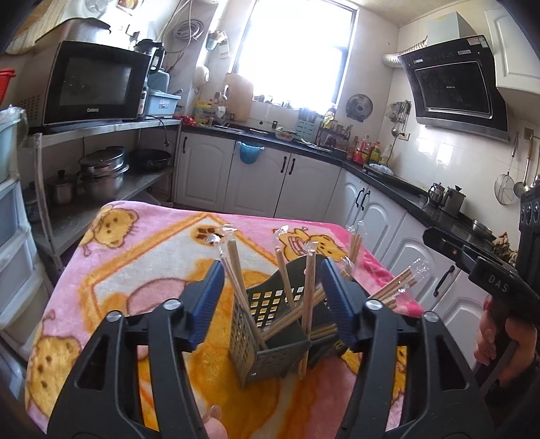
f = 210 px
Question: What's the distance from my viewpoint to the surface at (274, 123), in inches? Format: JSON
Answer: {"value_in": 72.7}

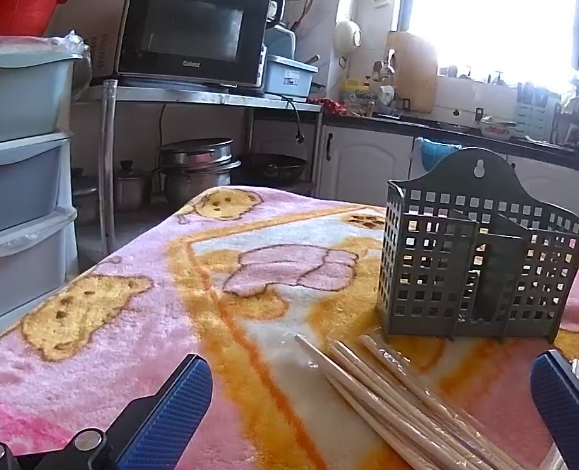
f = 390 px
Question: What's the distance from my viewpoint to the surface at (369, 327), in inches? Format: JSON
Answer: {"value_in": 12.7}

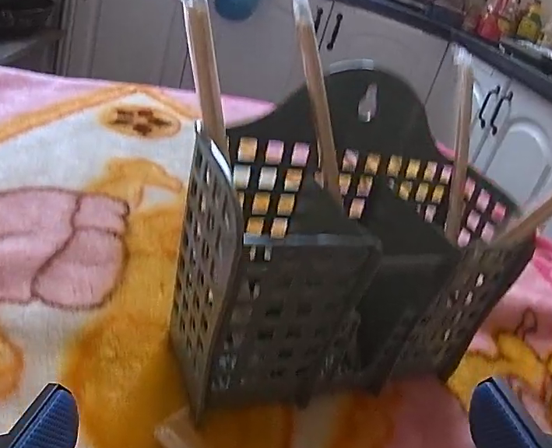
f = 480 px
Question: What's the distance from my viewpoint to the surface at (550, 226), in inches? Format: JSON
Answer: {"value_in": 33.8}

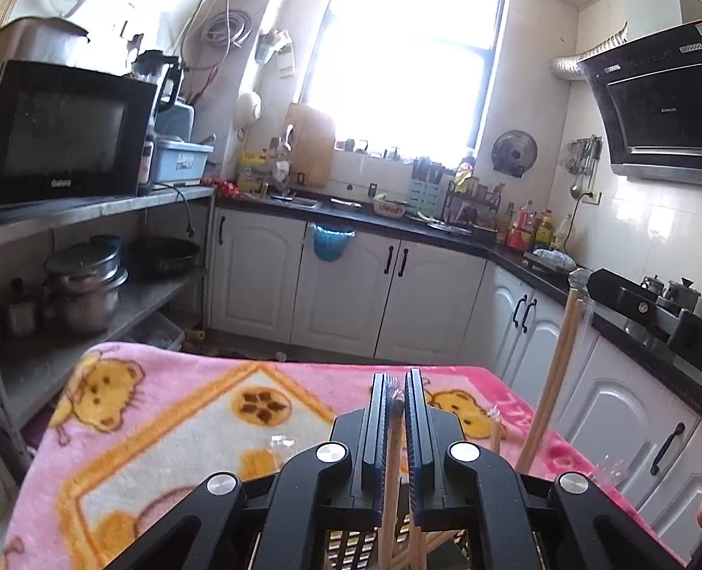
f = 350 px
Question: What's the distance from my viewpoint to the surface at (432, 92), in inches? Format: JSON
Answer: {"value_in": 75.2}

